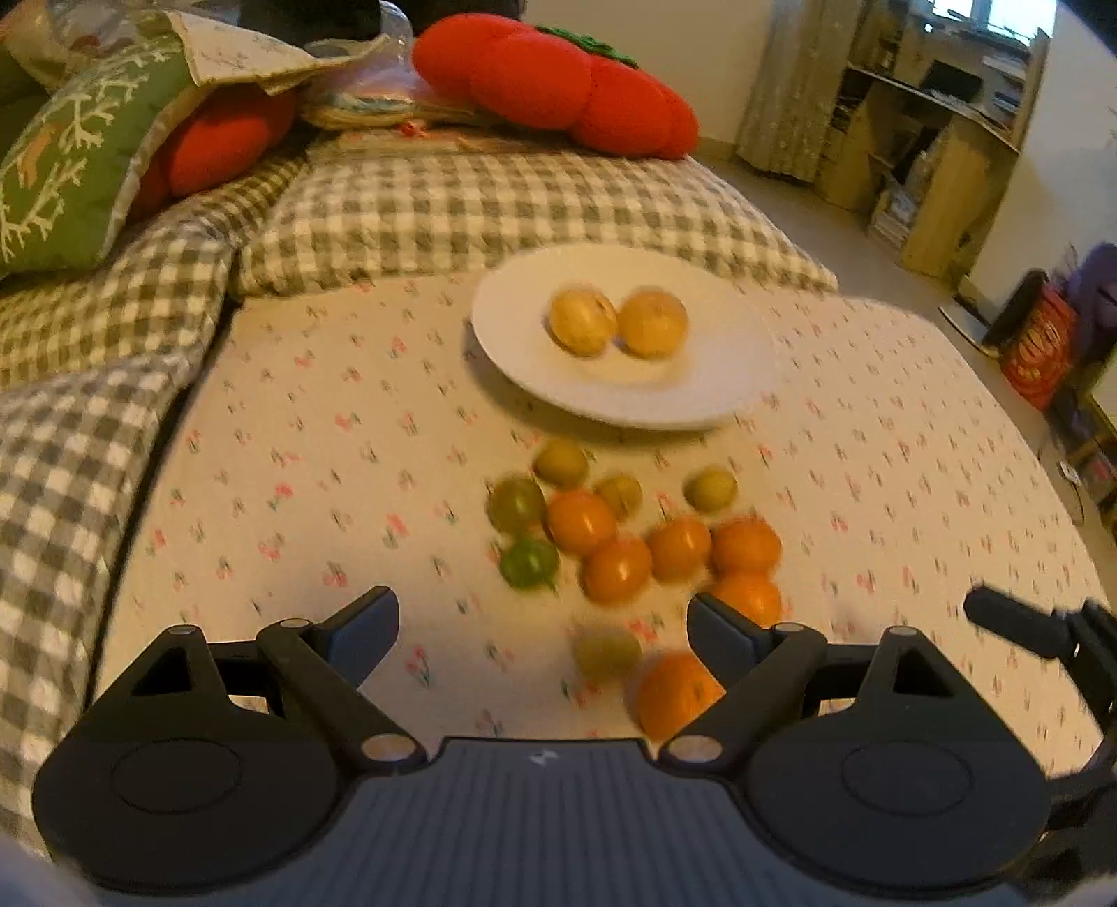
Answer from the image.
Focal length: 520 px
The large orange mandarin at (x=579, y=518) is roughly 3.2 centimetres across.
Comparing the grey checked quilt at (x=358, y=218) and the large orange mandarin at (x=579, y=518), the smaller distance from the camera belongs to the large orange mandarin.
